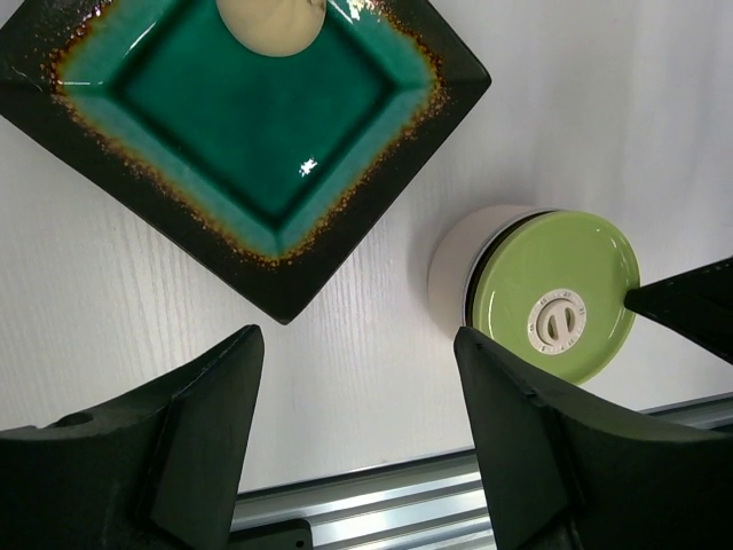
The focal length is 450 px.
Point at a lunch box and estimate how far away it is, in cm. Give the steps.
Position in the image: (451, 266)
Edges: (439, 245), (633, 317)
Apparent span = √((633 − 439)² + (317 − 245)²) = 207 px
Real span ≈ 13.6 cm
Depth = focal length × real span ÷ apparent span = 450 × 13.6 ÷ 207 = 29.6 cm
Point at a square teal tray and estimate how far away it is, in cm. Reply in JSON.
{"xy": [251, 126], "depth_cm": 26.6}
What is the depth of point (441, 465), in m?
0.373
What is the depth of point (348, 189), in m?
0.283
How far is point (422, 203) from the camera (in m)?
0.315
